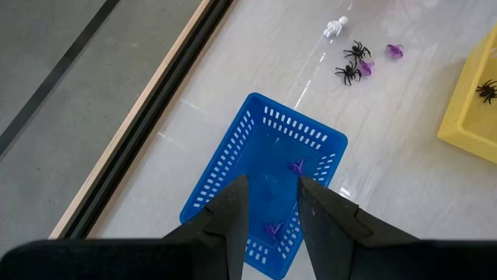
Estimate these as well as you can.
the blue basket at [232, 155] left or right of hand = Left
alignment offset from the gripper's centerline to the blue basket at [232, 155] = Left: 3 centimetres, down: 6 centimetres
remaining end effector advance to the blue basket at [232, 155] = 17 centimetres
